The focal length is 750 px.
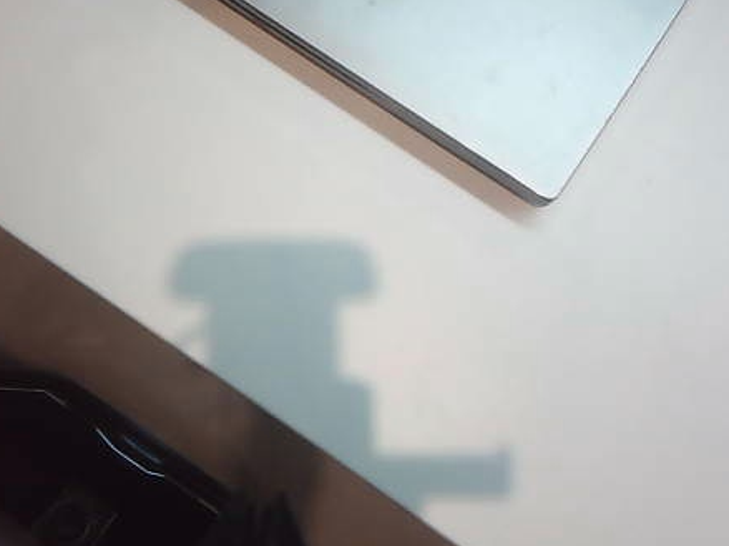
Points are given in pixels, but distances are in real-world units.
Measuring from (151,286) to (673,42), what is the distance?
11.00 inches

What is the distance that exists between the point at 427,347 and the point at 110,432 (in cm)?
77.8

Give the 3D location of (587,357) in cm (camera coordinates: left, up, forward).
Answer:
(-10.2, -3.8, 35.4)

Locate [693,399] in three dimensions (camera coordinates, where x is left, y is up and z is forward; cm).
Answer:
(-14.9, -5.7, 35.4)

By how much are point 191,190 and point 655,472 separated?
0.808ft

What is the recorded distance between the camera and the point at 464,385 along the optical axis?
1.145 feet

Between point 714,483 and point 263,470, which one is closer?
point 714,483

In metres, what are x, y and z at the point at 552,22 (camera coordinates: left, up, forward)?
(-0.088, 0.117, 0.352)

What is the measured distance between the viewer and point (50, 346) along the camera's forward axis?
112.5cm

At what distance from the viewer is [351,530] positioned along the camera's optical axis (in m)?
1.119

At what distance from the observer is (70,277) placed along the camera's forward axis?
0.350 meters

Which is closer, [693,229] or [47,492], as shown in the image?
[693,229]

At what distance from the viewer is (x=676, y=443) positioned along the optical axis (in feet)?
1.152

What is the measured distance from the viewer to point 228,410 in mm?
1126

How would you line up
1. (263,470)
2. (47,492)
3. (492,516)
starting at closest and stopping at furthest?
1. (492,516)
2. (47,492)
3. (263,470)

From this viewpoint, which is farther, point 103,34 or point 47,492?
point 47,492

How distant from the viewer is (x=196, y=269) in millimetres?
349

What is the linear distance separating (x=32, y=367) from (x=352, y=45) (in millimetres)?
952

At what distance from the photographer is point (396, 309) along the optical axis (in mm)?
351

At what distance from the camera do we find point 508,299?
355mm

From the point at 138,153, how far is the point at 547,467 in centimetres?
23.7

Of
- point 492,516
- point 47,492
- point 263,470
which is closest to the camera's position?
point 492,516

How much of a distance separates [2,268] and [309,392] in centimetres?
94.6
